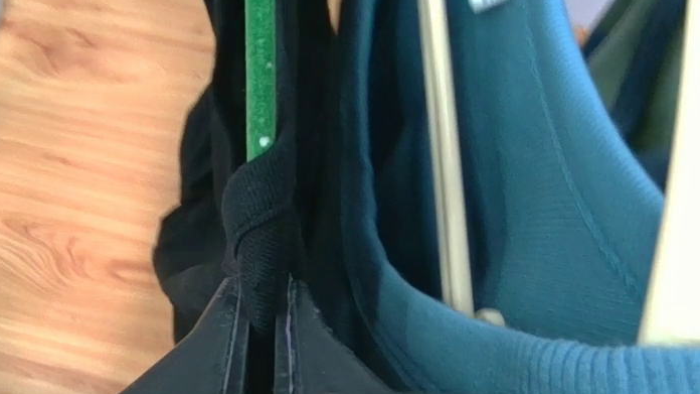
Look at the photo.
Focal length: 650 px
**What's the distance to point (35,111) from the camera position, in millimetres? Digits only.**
560

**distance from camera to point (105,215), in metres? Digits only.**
0.529

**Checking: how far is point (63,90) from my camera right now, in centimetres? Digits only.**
57.2

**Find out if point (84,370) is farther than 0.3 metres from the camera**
yep

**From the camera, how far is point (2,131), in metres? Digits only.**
0.547

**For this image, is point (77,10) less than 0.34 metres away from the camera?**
nope

